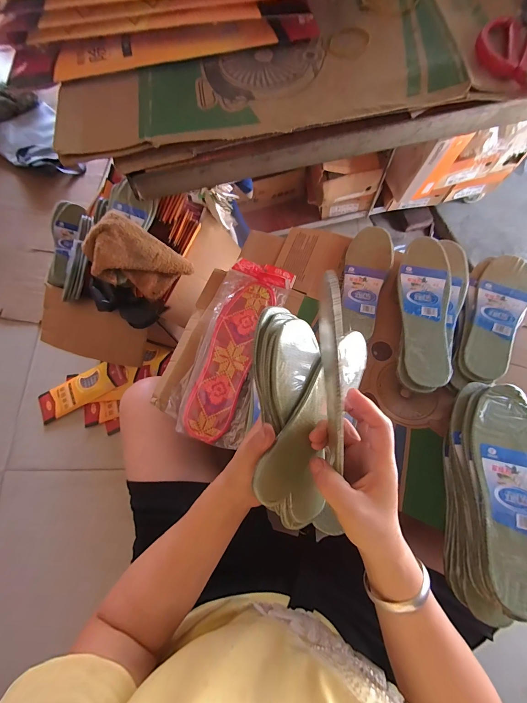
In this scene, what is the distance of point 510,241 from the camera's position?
1.086 metres

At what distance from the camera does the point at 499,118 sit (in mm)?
293

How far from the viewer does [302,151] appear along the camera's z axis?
279mm

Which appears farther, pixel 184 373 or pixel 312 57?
pixel 184 373

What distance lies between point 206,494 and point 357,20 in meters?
0.511

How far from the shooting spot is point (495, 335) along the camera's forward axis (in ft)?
1.404

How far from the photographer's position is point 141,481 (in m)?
0.469

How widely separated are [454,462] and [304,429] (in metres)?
0.227

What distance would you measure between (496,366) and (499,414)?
0.275ft

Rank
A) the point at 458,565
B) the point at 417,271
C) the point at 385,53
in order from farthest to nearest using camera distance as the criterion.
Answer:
1. the point at 417,271
2. the point at 458,565
3. the point at 385,53

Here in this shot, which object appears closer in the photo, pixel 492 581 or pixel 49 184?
pixel 492 581

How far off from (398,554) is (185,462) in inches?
13.18

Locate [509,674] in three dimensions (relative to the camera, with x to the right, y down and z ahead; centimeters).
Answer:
(59.6, 78.1, 69.4)

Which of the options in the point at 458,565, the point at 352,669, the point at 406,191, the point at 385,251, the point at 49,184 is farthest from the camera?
the point at 49,184

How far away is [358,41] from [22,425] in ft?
3.958

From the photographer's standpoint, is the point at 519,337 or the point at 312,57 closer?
the point at 312,57

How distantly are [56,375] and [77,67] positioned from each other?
102.0cm

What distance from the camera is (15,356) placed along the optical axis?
101.7 cm

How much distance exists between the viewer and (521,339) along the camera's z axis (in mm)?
470

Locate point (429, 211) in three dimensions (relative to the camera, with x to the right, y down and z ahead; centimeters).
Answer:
(64.2, -54.0, 110.6)

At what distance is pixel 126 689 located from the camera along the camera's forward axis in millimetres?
219

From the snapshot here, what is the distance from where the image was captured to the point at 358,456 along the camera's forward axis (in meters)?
0.281

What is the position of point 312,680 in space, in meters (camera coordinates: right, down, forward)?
(0.039, 0.259, 0.226)
